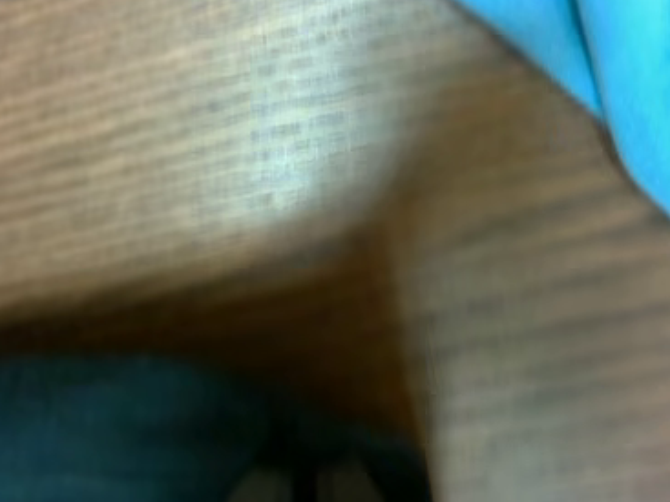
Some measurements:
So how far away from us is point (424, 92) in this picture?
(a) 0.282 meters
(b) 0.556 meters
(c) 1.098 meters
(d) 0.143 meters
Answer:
d
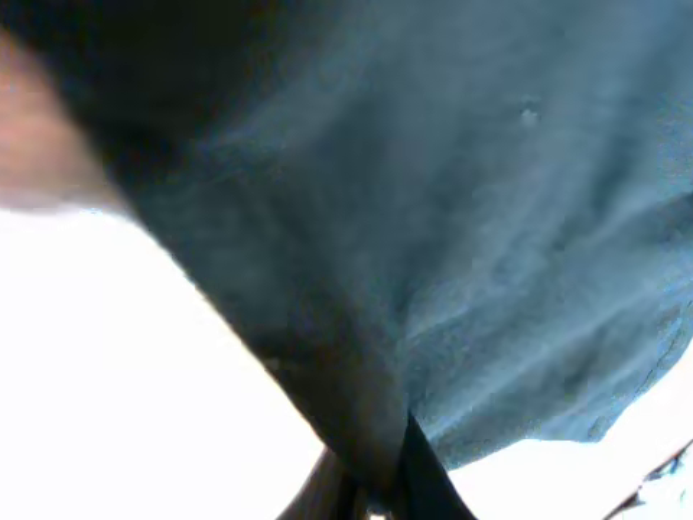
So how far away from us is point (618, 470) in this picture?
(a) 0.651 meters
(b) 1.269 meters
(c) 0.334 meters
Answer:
c
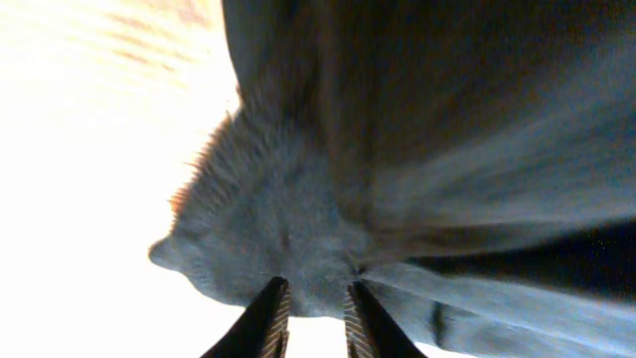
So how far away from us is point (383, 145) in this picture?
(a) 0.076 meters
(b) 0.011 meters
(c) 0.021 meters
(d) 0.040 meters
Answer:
a
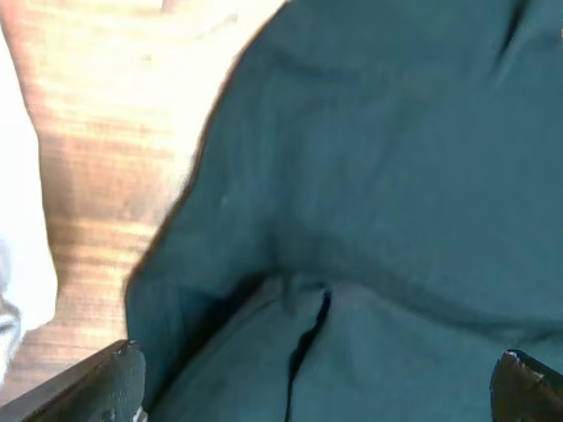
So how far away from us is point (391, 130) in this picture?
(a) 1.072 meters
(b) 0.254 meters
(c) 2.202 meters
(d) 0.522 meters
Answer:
b
